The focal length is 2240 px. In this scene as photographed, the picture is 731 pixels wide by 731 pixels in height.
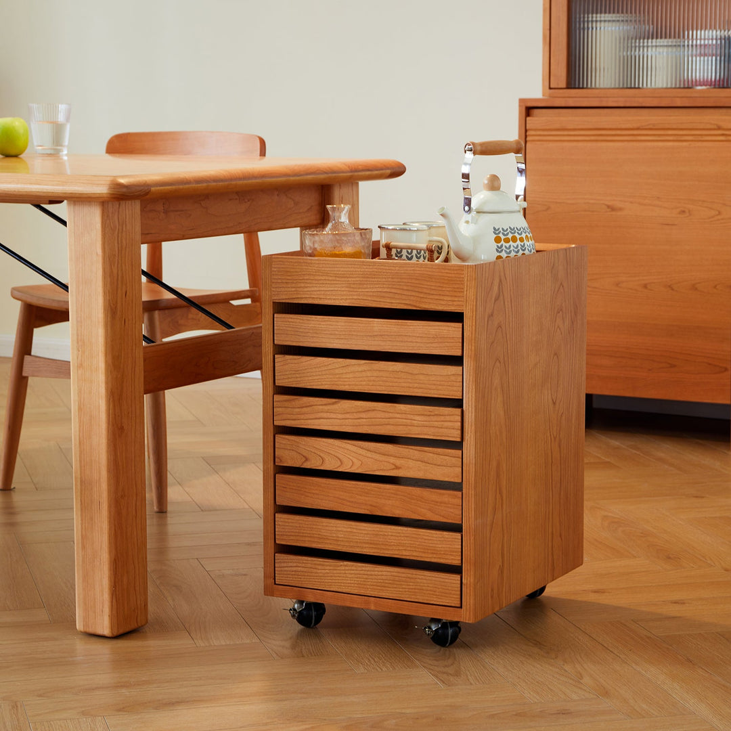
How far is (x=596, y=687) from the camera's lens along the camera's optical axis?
3.21 metres

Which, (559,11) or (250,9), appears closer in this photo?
(559,11)

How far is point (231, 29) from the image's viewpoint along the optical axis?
298 inches

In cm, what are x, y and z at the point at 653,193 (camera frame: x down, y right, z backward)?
(-45, 76, -591)

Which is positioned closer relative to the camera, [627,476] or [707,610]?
[707,610]

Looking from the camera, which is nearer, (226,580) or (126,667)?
(126,667)

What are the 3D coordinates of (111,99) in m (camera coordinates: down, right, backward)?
(-0.95, -0.91, -7.99)

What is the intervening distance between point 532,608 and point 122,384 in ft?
2.69

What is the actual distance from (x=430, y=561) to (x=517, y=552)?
0.20 metres

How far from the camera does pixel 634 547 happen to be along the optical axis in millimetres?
4449

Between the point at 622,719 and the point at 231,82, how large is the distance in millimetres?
4894

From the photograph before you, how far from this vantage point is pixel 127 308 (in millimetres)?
3485

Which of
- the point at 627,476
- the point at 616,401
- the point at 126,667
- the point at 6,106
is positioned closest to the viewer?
the point at 126,667

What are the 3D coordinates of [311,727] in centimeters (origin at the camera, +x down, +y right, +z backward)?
(48, -7, -300)

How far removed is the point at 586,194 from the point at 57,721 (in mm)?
3310

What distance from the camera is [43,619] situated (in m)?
3.76

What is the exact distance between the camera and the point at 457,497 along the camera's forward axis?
3.29m

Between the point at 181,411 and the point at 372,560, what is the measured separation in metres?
3.46

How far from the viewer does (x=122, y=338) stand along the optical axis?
3.49 m

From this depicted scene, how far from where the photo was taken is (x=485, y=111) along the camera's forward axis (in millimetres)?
6978

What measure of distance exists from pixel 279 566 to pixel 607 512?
1.50 meters

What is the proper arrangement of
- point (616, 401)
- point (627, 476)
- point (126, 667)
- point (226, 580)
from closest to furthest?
1. point (126, 667)
2. point (226, 580)
3. point (627, 476)
4. point (616, 401)

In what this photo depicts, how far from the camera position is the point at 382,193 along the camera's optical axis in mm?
7335
